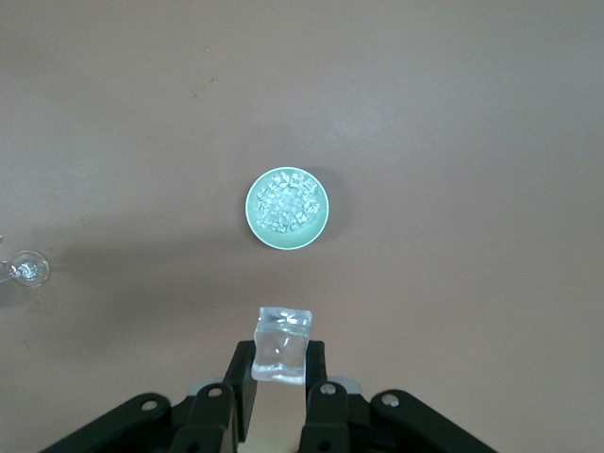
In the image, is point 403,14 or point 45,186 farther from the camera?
point 45,186

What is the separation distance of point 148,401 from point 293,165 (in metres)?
0.544

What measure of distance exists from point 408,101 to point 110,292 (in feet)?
2.048

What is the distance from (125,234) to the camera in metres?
0.646

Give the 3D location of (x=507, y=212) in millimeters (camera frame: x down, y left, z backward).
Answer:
(-27, -357, -638)

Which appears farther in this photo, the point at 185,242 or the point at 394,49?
the point at 185,242

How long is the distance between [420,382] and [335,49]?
2.032 ft

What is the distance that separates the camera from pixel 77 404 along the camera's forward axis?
0.701m

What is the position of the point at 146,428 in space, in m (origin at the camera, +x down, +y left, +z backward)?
(0.057, 0.044, -0.102)

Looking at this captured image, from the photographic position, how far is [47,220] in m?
0.642

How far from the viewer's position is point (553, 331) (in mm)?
674

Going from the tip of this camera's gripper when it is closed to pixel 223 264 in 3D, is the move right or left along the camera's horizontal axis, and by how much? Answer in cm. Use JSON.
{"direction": "left", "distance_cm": 13.4}

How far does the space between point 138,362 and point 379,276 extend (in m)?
0.481

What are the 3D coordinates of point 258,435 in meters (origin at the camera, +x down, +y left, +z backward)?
(0.406, 0.090, -0.710)

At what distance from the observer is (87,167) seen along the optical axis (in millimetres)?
627

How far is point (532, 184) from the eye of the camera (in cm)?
63.0

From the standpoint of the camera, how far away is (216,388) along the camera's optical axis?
0.383 ft

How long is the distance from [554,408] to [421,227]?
1.478 feet

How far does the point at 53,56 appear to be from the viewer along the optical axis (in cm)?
59.8

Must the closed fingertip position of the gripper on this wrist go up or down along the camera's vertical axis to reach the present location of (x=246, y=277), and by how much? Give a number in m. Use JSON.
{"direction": "down", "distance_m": 0.030}

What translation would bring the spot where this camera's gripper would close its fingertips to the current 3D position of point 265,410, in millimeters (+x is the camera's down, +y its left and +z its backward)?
(292, 63, -537)

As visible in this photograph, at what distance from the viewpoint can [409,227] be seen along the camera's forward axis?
0.643 metres

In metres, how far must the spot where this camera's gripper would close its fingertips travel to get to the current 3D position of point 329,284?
0.501

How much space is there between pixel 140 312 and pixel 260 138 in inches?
15.27
